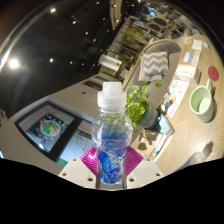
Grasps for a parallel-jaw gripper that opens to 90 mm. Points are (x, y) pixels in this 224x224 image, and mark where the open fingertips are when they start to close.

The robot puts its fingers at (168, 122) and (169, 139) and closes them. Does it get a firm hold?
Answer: No

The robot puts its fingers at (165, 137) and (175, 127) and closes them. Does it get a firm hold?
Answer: No

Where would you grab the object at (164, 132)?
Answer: [[162, 132], [173, 120]]

